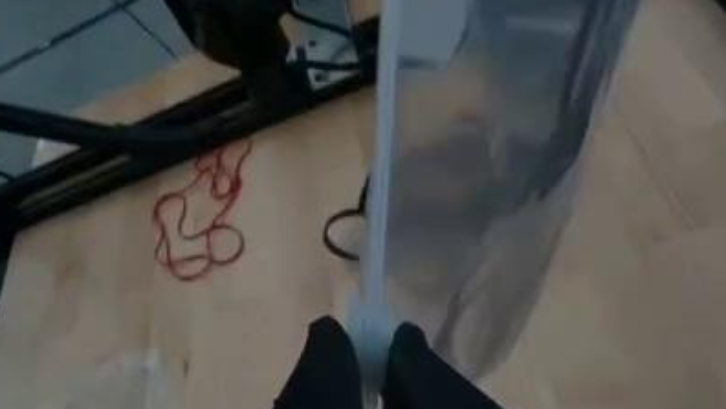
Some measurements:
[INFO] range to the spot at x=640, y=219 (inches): 16.4
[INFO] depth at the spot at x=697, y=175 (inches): 16.6
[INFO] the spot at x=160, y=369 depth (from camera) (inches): 18.7
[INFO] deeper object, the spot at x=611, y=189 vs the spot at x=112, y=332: spot at x=112, y=332
